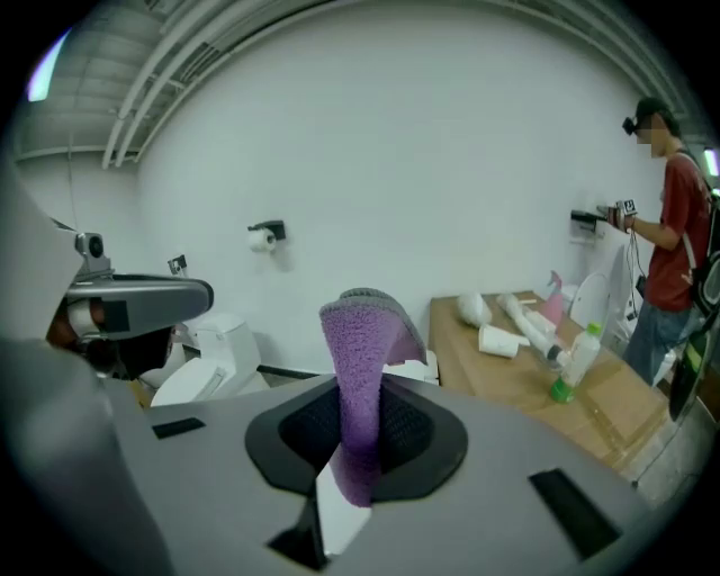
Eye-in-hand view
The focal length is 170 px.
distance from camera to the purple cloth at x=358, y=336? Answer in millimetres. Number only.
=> 86
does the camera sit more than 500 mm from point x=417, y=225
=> yes
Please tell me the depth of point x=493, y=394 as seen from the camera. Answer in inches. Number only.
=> 11
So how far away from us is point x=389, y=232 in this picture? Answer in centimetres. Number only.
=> 73
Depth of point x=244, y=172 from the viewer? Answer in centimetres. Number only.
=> 74
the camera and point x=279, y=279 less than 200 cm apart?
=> yes
